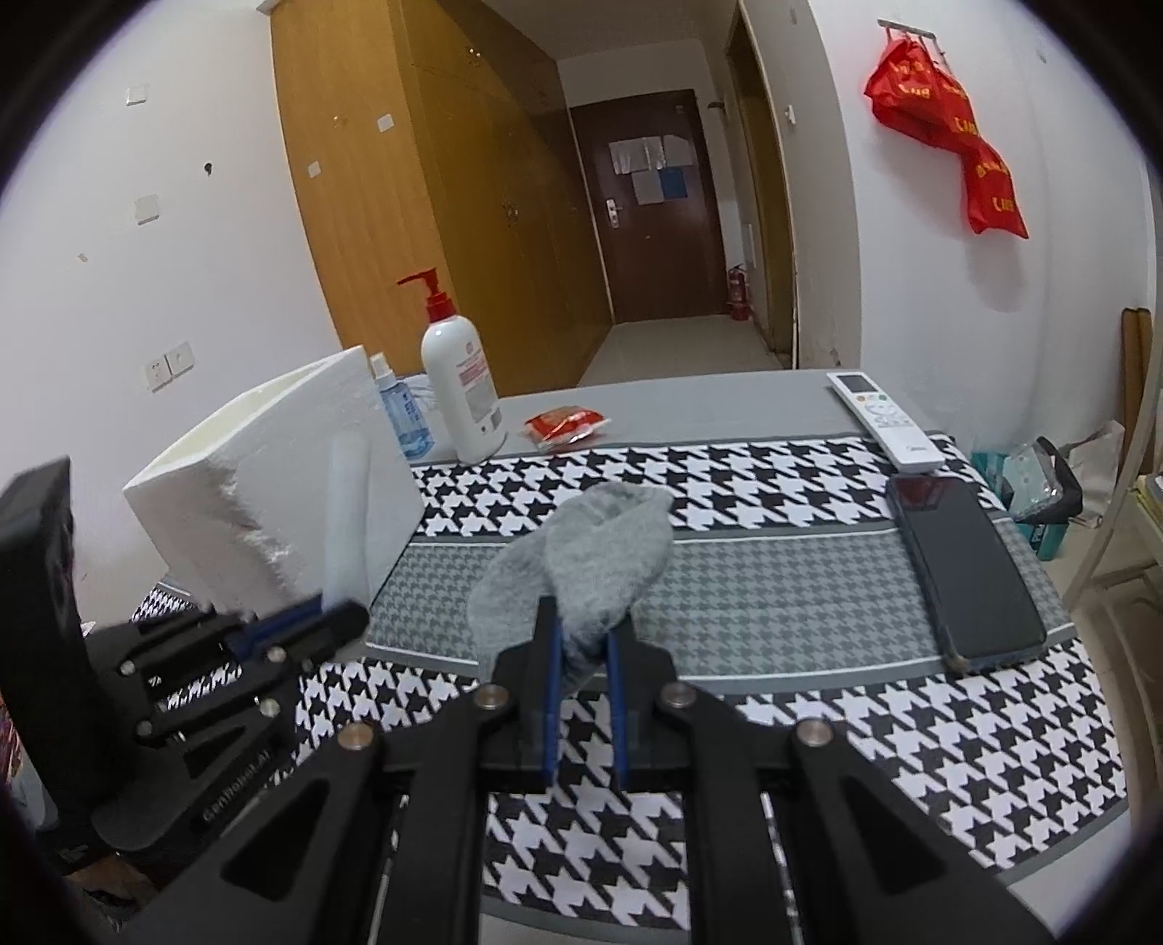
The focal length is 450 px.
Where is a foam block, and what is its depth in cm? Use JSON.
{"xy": [277, 480], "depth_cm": 21.8}
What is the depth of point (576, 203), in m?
2.80
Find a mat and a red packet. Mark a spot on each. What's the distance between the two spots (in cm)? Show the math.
Mat: pixel (764, 604), depth ≈ 23.2 cm
Red packet: pixel (565, 426), depth ≈ 41.4 cm
Offset in the image plane ≈ 17.2 cm
Depth offset = 41.4 - 23.2 = 18.2 cm
Straight-line distance = √(offset in the image plane² + depth offset²) = √(17.2² + 18.2²) = 25.0 cm
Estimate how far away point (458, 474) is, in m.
0.43
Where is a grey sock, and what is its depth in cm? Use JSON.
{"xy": [582, 560], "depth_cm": 11.5}
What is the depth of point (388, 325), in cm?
146.4
